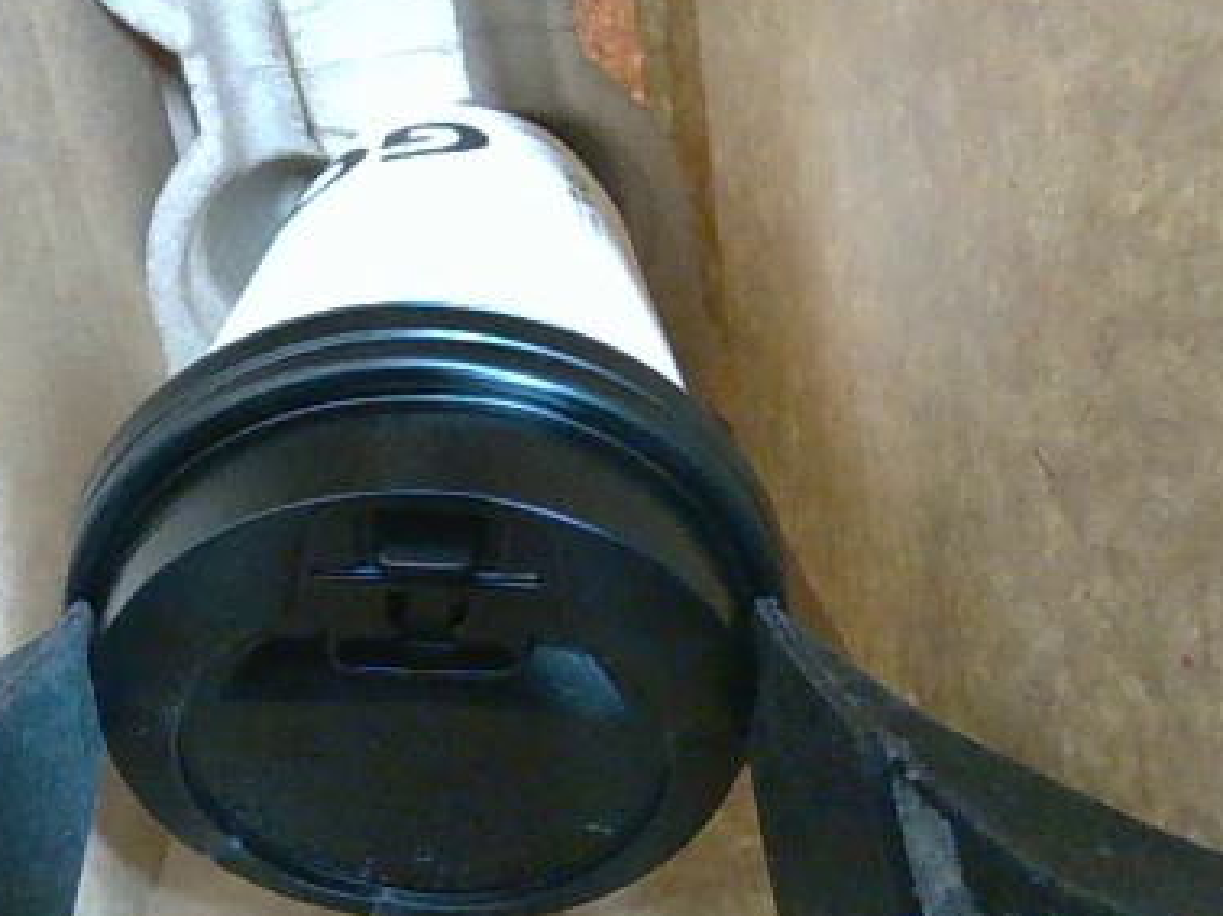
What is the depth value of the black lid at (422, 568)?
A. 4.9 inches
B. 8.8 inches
A
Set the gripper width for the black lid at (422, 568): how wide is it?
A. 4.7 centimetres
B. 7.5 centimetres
B
